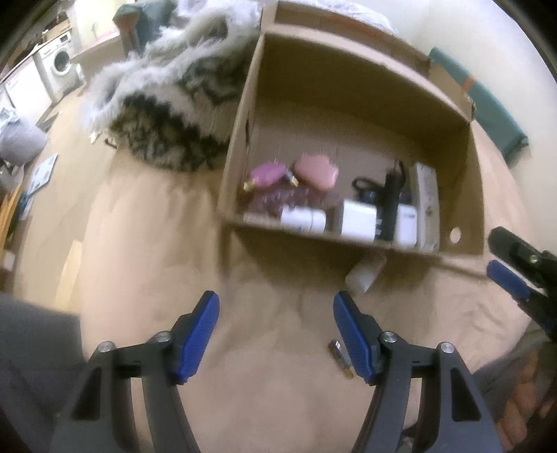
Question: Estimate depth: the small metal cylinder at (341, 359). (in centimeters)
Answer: It's 17.7 centimeters away.

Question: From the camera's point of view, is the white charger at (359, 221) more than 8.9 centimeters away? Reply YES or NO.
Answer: YES

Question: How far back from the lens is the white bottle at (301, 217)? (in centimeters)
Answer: About 20.9 centimeters.

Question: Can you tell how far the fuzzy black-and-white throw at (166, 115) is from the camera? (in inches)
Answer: The depth is 7.4 inches.

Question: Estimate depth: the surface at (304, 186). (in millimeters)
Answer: Maybe 214 millimeters.

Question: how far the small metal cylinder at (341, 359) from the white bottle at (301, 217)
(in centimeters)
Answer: Best guess: 14.6 centimeters.

